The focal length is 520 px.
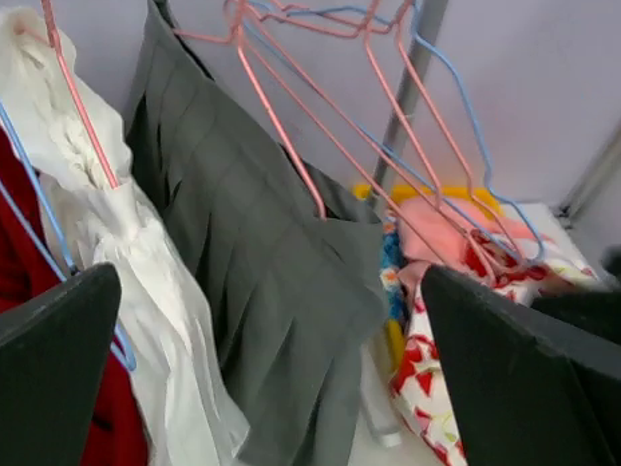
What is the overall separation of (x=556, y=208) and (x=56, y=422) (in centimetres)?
104.7

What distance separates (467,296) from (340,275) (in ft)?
0.800

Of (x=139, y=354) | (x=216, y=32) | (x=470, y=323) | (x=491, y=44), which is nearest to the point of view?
(x=470, y=323)

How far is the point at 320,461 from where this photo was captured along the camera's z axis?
1.574ft

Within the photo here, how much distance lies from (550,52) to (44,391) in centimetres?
79.8

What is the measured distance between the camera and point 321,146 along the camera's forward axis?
2.539ft

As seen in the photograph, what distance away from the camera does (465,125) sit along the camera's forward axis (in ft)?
2.639

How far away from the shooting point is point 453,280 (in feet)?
0.451

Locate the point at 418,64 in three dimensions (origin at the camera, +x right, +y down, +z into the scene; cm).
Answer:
(8.9, -14.0, 43.2)

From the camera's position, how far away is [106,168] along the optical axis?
0.368 meters

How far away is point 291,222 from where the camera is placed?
38.7 cm

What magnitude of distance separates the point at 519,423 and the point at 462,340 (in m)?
0.031

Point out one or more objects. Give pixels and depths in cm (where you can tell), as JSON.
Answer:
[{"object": "pink hanger", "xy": [272, 113]}, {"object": "skirt", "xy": [254, 273], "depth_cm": 42.7}]

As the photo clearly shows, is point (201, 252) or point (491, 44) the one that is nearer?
point (201, 252)

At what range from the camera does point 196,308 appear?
14.66 inches

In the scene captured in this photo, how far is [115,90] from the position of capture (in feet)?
2.070

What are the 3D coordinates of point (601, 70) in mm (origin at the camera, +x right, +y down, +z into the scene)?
(431, -242, 781)

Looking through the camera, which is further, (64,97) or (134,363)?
(64,97)
